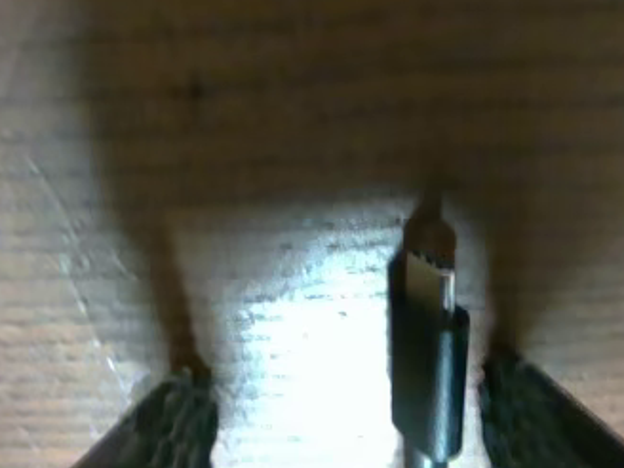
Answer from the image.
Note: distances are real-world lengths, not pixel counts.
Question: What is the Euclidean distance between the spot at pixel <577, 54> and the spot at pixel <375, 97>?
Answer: About 24mm

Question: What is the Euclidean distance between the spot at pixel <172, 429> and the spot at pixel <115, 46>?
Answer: About 47mm

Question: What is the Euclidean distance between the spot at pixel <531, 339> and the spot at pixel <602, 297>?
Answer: About 12mm

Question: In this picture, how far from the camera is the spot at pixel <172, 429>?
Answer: About 79mm

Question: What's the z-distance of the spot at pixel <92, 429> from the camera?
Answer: About 102mm

